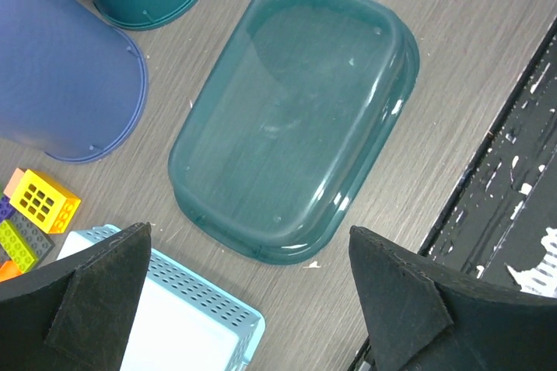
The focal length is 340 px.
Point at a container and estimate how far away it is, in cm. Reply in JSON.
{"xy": [306, 92], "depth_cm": 38.3}
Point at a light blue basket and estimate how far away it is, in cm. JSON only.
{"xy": [225, 310], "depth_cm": 41.9}
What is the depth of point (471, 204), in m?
0.400
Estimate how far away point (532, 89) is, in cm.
39.8
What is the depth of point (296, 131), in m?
0.380
